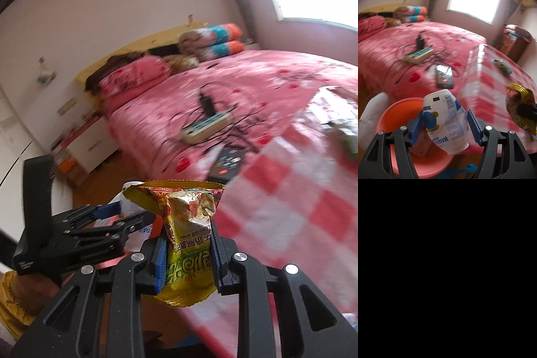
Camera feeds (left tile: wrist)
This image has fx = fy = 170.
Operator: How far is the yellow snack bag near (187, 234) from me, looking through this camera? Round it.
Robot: 10 centimeters.
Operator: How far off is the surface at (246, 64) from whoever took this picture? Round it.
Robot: 94 centimeters.
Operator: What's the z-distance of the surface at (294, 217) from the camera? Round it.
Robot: 16 centimeters.
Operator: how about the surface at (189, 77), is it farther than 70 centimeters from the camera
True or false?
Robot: True.
